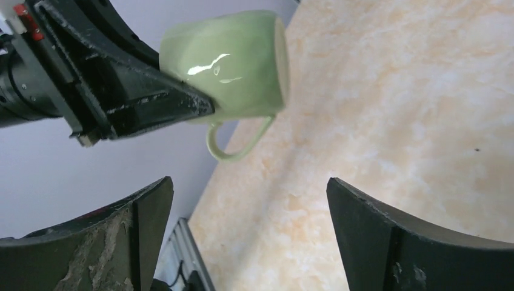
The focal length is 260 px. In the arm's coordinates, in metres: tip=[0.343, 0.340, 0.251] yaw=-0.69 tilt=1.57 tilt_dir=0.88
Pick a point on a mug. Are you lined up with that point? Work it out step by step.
Mug: at (230, 60)
Spot straight below the gripper: (425, 262)
Error right in the image ≈ 0.018 m (measured in the arm's xy plane; from this camera angle, the point appears left of the landing spot)
Error up in the image ≈ 0.071 m
Image right, in the arm's axes = (cos(yaw), sin(yaw)) = (cos(-0.69), sin(-0.69)) = (0.771, -0.637)
Image up, in the arm's axes = (-sin(yaw), cos(yaw)) = (0.637, 0.771)
Move = error right · image right + error up · image up = 0.018 · (0.771, -0.637) + 0.071 · (0.637, 0.771) = (0.059, 0.043) m
Goal = tip + move = (0.343, 0.340) + (0.059, 0.043) = (0.402, 0.383) m
Distance to move = √(0.059² + 0.043²) = 0.073 m
Lined up (within 0.02 m)? 0.073 ≥ 0.02, so no
